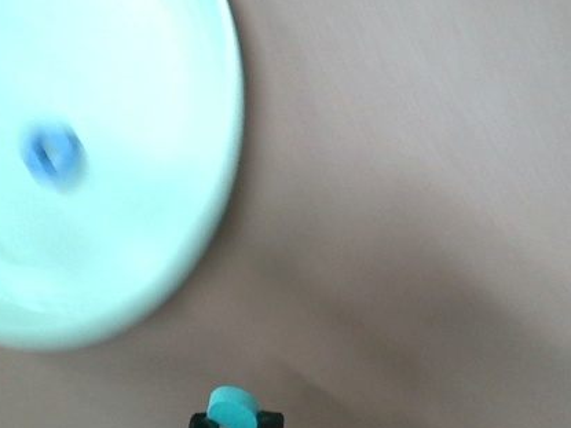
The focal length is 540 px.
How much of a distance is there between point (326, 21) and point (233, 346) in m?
0.13

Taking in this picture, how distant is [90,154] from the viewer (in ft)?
0.73

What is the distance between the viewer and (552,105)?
189 mm

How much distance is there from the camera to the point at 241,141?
213mm

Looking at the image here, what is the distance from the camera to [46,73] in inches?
8.76

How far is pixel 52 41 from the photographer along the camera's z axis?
0.22 meters

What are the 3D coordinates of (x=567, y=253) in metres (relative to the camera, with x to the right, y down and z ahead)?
(0.101, 0.014, 0.192)

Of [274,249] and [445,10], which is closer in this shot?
[445,10]

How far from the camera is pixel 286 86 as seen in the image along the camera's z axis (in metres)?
0.21

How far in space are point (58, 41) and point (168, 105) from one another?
0.06 meters

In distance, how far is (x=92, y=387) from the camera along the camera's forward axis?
0.24 m

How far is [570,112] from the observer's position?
188mm

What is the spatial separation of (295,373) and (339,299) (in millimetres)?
37

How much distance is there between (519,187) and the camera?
0.19 meters

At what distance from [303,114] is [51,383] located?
17.1 cm

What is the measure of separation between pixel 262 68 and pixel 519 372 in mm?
151

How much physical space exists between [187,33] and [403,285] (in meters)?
0.13

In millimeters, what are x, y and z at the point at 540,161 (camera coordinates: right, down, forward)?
(90, -18, 191)

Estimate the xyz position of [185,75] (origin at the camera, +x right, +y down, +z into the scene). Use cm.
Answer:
(-3.9, -5.3, 20.6)

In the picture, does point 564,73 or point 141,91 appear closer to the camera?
point 564,73

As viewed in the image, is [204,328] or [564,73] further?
[204,328]
